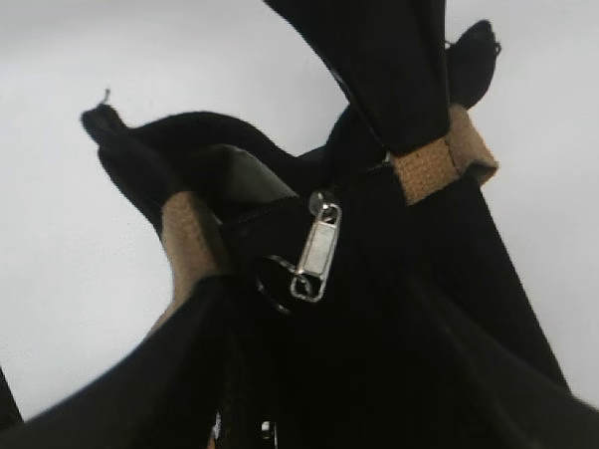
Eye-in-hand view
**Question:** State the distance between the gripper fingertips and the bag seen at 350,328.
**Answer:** 0.010 m

